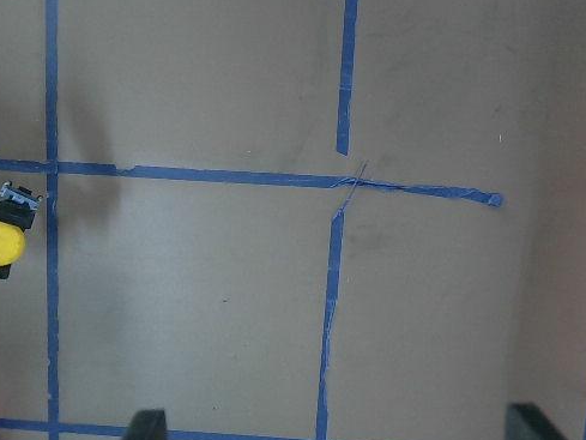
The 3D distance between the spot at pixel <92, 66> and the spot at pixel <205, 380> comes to 0.284 meters.
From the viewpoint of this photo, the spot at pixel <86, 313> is 0.487 meters away.
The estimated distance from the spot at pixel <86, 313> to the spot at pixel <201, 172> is 0.162 meters.
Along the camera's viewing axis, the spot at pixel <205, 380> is 0.493 meters out.
